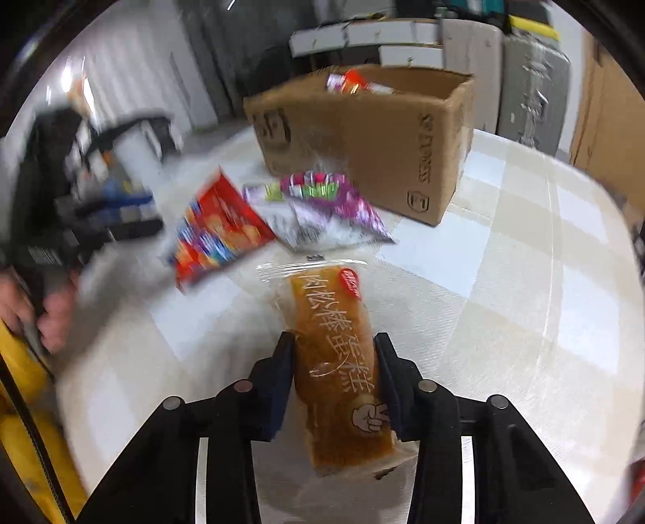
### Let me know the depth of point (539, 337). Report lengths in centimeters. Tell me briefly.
The depth of point (539, 337) is 11.8 cm.

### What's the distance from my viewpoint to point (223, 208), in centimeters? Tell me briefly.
The distance from the camera to point (223, 208) is 15.8 cm.

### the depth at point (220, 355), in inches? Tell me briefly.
The z-distance from the camera to point (220, 355) is 6.1 in.

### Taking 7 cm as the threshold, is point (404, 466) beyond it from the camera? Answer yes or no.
Yes

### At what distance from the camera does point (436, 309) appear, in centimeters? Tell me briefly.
Point (436, 309) lies at roughly 14.7 cm from the camera.

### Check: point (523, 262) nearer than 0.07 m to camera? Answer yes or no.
No

